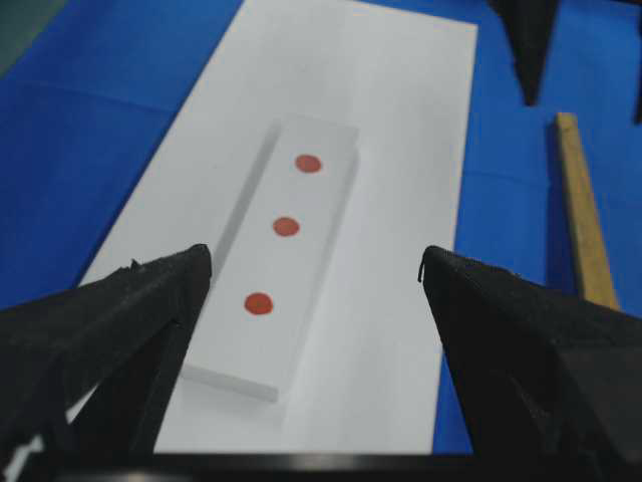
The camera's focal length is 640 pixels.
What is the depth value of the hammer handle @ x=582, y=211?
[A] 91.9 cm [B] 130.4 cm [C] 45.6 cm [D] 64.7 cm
C
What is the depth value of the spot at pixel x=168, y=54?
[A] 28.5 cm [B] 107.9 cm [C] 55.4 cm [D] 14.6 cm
C
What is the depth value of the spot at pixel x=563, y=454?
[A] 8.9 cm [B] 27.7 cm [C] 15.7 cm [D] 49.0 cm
A
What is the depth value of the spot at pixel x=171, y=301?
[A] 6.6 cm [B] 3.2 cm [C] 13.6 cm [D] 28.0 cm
C
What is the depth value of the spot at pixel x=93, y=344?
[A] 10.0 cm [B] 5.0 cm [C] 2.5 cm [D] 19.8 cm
A
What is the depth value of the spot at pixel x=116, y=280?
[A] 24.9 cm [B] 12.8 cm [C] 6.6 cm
B
